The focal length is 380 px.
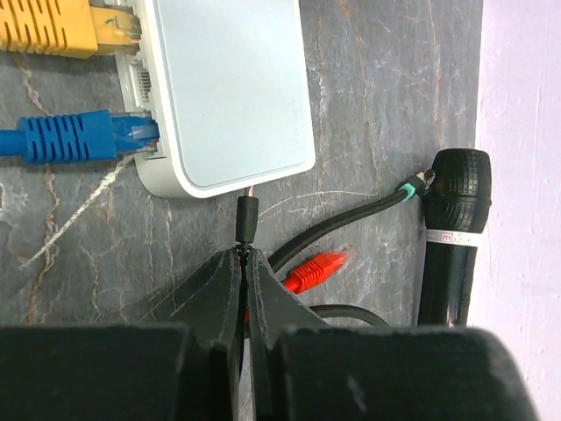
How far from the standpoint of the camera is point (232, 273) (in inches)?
4.38

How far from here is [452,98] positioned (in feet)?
1.161

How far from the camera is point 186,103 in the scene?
10.8 centimetres

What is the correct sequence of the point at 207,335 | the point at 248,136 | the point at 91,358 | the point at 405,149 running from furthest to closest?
the point at 405,149, the point at 248,136, the point at 207,335, the point at 91,358

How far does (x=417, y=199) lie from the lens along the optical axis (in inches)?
11.69

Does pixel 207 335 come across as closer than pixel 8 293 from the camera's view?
Yes

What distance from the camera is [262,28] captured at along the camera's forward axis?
130 mm

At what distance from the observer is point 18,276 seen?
95 mm

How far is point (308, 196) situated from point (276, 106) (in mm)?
66

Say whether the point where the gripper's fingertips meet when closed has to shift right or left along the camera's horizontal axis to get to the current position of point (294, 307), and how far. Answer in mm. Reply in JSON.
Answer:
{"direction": "right", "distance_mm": 17}

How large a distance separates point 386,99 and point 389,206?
2.77 inches

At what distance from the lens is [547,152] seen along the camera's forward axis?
38.3 cm

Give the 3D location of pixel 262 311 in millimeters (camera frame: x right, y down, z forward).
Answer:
(-4, 22, 84)

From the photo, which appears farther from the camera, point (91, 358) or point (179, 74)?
point (179, 74)

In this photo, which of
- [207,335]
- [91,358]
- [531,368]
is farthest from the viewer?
[531,368]

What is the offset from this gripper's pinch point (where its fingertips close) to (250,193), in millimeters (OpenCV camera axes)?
(2, -25, 7)

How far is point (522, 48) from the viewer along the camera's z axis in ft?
1.312

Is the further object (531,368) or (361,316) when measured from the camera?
(531,368)

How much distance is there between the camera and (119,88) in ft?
0.378

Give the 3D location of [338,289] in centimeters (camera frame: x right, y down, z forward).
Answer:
(3.3, 4.5, 21.9)

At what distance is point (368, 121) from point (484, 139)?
0.790ft

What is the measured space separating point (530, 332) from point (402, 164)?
242 millimetres

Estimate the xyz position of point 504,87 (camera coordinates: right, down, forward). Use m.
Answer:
(0.229, -0.127, 0.408)

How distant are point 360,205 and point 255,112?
12.2cm

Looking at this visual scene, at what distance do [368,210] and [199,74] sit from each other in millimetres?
148

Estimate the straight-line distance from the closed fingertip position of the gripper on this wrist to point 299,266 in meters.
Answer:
0.047

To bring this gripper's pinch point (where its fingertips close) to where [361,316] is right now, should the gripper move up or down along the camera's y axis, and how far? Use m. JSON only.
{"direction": "down", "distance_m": 0.044}
